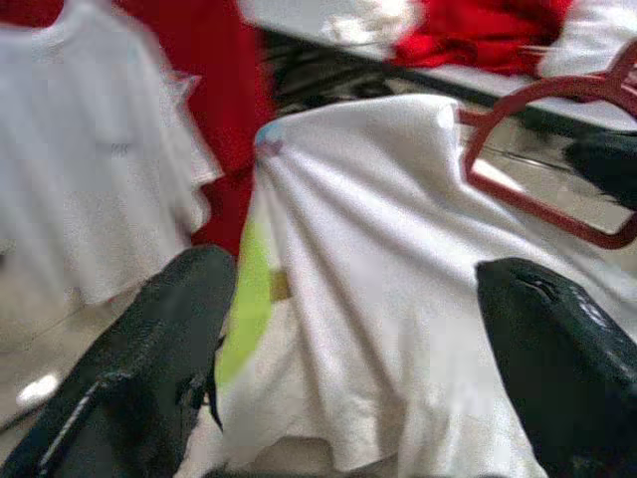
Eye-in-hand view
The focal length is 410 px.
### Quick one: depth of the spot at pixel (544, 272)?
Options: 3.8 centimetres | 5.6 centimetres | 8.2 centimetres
8.2 centimetres

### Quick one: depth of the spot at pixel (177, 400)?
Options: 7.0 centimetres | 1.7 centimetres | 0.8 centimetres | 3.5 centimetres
7.0 centimetres

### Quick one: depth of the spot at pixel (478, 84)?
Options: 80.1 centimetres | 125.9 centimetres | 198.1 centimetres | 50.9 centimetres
50.9 centimetres

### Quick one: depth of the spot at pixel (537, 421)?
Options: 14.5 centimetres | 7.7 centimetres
7.7 centimetres

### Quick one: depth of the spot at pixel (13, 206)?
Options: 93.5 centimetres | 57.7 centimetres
57.7 centimetres

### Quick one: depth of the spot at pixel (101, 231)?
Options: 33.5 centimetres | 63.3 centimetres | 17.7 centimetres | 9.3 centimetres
63.3 centimetres

